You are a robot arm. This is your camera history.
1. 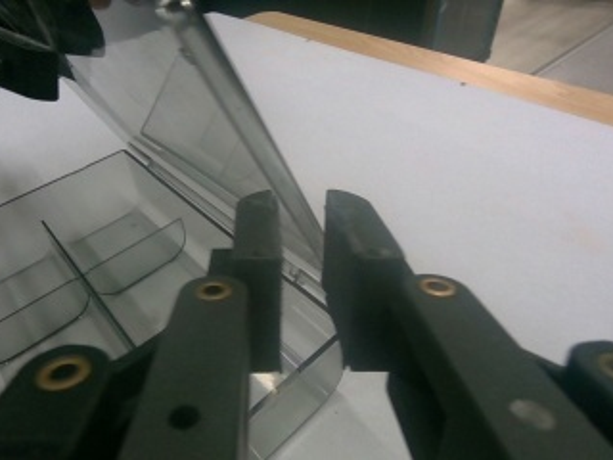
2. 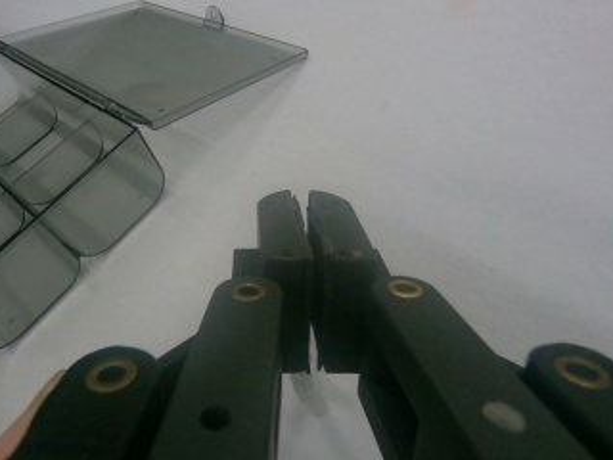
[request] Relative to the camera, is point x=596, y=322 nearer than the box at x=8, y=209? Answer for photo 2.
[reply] Yes
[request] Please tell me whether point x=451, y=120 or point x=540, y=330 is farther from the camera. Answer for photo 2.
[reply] I think point x=451, y=120.
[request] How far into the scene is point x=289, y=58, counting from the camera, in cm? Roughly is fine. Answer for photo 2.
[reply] Around 27 cm.
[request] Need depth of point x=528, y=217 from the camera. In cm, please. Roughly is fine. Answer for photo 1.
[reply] Approximately 26 cm.
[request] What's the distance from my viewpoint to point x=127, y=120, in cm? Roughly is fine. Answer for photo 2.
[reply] About 20 cm from the camera.
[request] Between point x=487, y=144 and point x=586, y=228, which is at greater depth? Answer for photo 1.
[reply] That would be point x=487, y=144.
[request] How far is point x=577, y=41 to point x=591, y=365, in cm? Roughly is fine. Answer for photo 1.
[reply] The distance is about 276 cm.
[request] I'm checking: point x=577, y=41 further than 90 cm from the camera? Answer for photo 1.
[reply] Yes
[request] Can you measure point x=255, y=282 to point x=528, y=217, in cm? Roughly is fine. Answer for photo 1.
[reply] About 23 cm.
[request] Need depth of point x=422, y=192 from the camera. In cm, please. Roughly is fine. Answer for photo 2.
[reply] Roughly 20 cm from the viewpoint.
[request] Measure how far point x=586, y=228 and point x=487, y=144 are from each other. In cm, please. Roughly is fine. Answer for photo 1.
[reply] They're about 10 cm apart.
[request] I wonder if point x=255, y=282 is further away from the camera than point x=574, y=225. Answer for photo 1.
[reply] No
